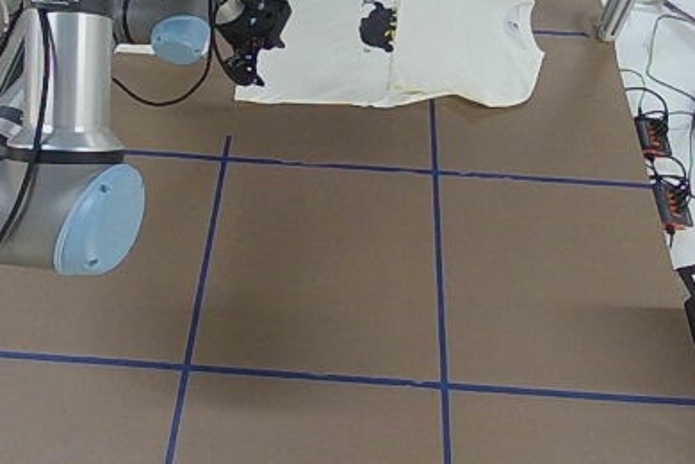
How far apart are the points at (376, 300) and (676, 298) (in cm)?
50.0
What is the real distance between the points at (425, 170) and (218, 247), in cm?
41.1
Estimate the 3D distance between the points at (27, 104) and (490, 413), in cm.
76.6
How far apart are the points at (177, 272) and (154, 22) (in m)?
0.419
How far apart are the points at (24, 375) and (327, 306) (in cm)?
48.2
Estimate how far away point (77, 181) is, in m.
0.643
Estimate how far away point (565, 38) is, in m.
1.448
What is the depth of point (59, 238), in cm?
63.8
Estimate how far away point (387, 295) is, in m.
1.092
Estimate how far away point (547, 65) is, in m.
1.401
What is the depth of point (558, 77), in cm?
138.1
